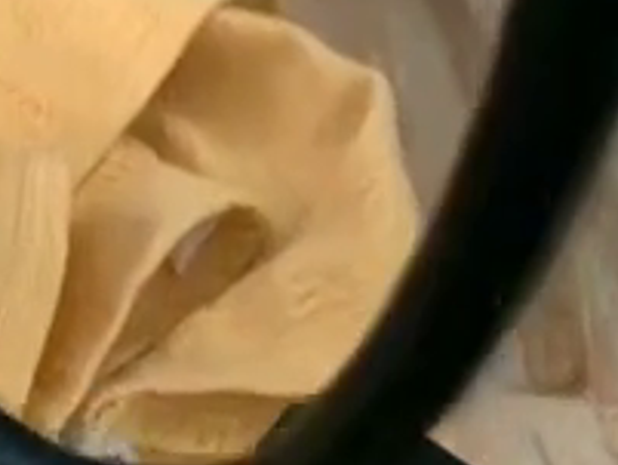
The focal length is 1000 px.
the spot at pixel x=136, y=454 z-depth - 24.0cm.
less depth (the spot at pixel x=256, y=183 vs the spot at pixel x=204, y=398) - The spot at pixel x=204, y=398.
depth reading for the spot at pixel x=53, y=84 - 31.6cm.
